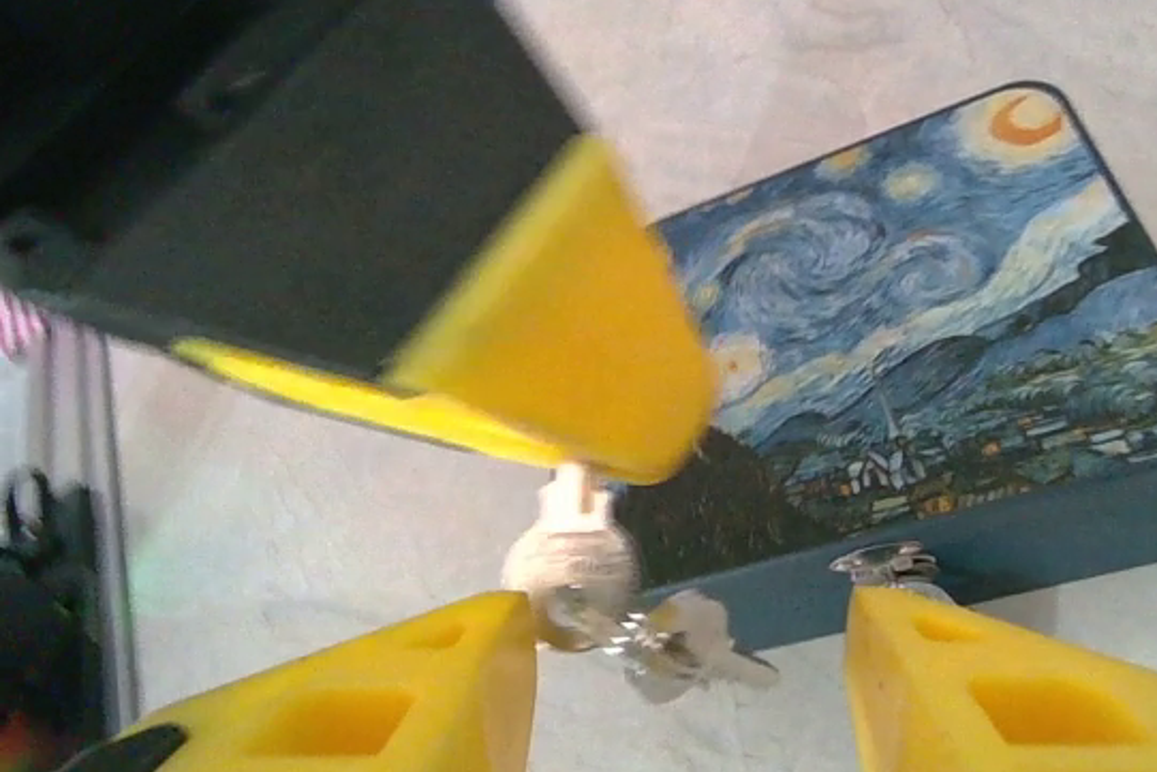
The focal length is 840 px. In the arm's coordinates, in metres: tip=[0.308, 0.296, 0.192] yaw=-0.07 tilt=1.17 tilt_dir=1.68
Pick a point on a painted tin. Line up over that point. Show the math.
Painted tin: pixel (942, 317)
Spot straight below the gripper: below the image
Gap right in the image ≈ 0.033 m
Gap up in the image ≈ 0.108 m
Image right, in the arm's axes = (cos(yaw), sin(yaw)) = (cos(-0.07), sin(-0.07)) = (0.998, -0.070)
Image up, in the arm's axes = (-sin(yaw), cos(yaw)) = (0.070, 0.998)
Move = gap right × image right + gap up × image up = 0.033 × (0.998, -0.070) + 0.108 × (0.070, 0.998) = (0.040, 0.105) m
Goal = tip + move = (0.308, 0.296) + (0.040, 0.105) = (0.348, 0.401) m
Distance to move = √(0.040² + 0.105²) = 0.112 m
Already lined up (within 0.02 m)? 0.112 ≥ 0.02, so no
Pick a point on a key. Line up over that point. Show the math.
Key: pixel (567, 554)
Spot straight below the gripper: below the image
Gap right in the image ≈ -0.014 m
Gap up in the image ≈ 0.010 m
Image right, in the arm's axes = (cos(yaw), sin(yaw)) = (cos(-0.07), sin(-0.07)) = (0.998, -0.070)
Image up, in the arm's axes = (-sin(yaw), cos(yaw)) = (0.070, 0.998)
Move = gap right × image right + gap up × image up = -0.014 × (0.998, -0.070) + 0.010 × (0.070, 0.998) = (-0.013, 0.011) m
Goal = tip + move = (0.308, 0.296) + (-0.013, 0.011) = (0.295, 0.307) m
Distance to move = √((-0.013)² + 0.011²) = 0.017 m
Already lined up (within 0.02 m)? 0.017 < 0.02, so yes
